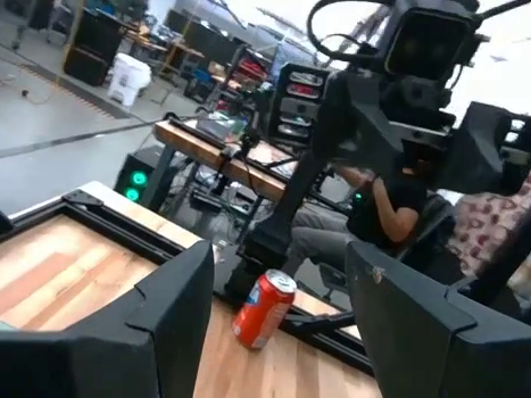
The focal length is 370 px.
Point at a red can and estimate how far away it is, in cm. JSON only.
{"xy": [263, 309], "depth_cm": 57.4}
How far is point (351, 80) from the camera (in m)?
0.232
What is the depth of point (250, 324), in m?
0.587
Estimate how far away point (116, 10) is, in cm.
510.8
